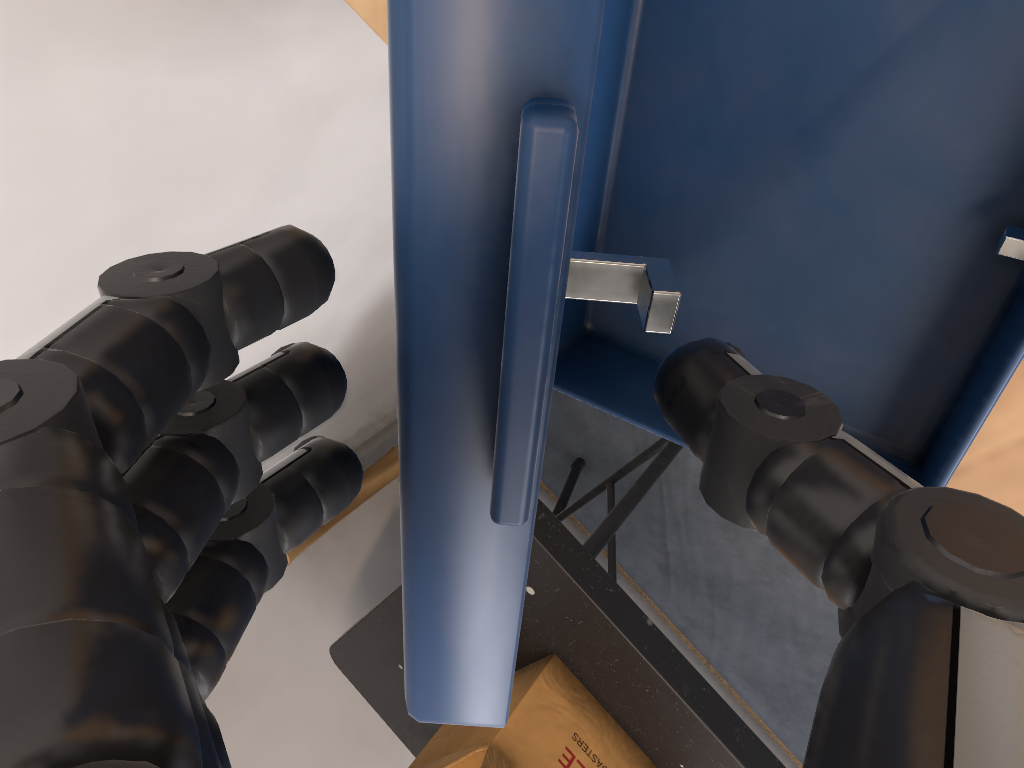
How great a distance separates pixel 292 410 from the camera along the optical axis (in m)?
0.120

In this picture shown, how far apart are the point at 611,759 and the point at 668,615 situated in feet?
3.505

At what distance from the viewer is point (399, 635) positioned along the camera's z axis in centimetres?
105.9

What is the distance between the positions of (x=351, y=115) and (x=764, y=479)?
50.5 cm

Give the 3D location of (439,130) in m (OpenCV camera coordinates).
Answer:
(-0.010, -0.034, 0.091)

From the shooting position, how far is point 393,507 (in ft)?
5.332

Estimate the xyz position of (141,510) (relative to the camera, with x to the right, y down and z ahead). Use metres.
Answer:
(-0.049, 0.017, 0.091)

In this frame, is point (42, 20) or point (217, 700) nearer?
point (42, 20)

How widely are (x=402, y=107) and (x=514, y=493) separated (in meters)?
0.062

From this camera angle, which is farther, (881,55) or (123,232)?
(123,232)

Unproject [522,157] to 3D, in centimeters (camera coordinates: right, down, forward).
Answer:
(0.1, -2.8, 8.4)

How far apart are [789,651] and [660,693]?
104.6 cm

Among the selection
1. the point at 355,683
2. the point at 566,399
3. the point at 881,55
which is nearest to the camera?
the point at 881,55

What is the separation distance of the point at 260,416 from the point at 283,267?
2.5 cm

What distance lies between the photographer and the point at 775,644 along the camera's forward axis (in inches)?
64.90

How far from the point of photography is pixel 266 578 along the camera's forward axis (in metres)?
0.122

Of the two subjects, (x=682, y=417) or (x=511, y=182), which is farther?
(x=682, y=417)

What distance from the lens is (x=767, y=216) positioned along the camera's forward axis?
275 mm

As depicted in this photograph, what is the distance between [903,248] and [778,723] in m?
1.850

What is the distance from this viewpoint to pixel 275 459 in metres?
1.185

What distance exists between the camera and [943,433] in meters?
0.267

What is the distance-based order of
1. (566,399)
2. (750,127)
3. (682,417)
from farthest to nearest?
(566,399)
(750,127)
(682,417)

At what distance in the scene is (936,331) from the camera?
0.259 meters
